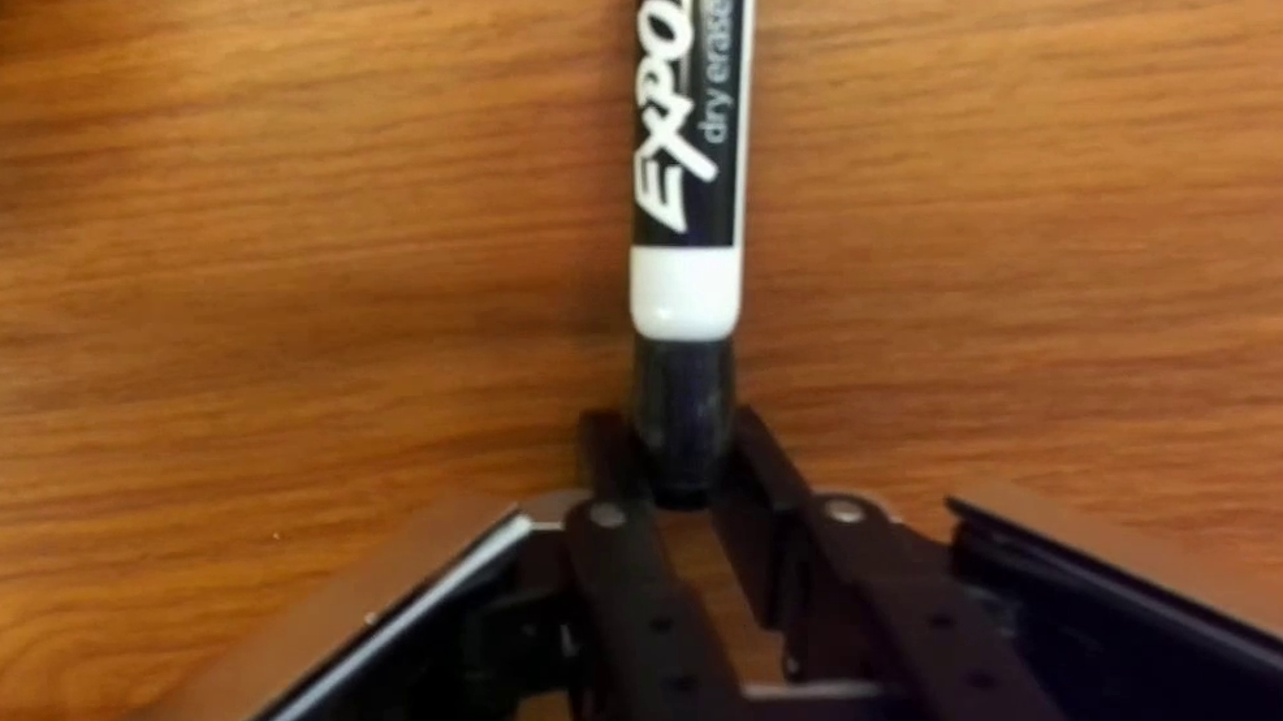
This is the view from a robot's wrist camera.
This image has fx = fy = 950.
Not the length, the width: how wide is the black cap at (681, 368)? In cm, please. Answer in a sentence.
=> The black cap at (681, 368) measures 1.6 centimeters across.
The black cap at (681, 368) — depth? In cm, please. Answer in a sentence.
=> The black cap at (681, 368) has a depth from the camera of 14.7 centimeters.
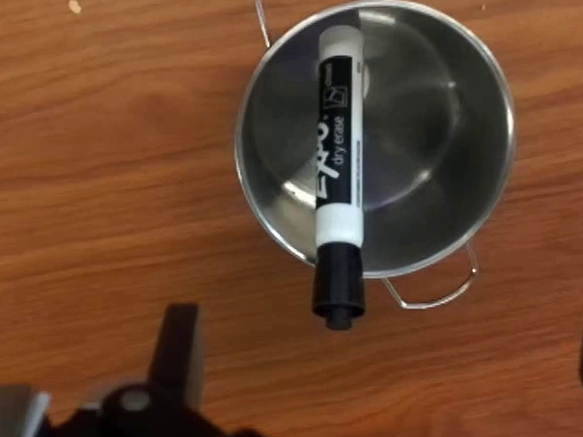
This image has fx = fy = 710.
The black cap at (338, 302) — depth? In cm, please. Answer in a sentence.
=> The black cap at (338, 302) has a depth from the camera of 23.0 centimeters.
